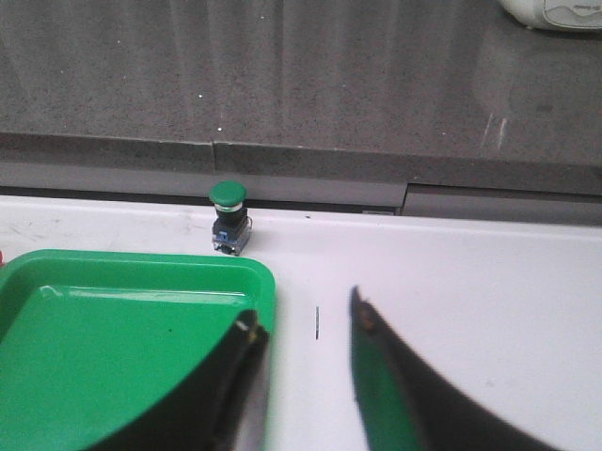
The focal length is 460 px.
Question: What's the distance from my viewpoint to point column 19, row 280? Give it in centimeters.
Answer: about 44.3 centimeters

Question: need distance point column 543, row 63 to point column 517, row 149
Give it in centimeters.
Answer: about 28.1 centimeters

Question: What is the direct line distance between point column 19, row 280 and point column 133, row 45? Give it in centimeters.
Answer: about 41.0 centimeters

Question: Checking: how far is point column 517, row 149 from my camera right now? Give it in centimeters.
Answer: about 52.2 centimeters

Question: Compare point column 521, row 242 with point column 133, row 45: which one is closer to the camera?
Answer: point column 521, row 242

